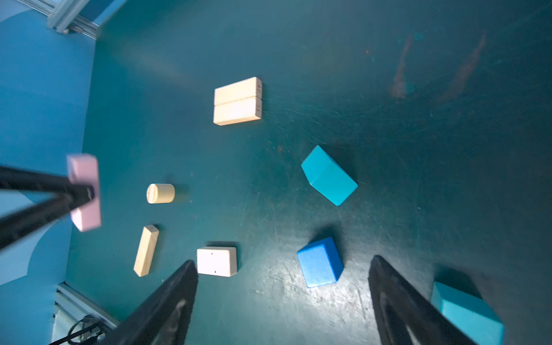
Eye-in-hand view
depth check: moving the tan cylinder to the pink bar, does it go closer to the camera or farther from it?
closer
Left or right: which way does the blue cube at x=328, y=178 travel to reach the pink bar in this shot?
left
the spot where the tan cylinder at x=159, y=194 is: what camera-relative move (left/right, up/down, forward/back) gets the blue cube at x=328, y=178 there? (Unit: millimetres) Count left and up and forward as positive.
[237, -36, 123]
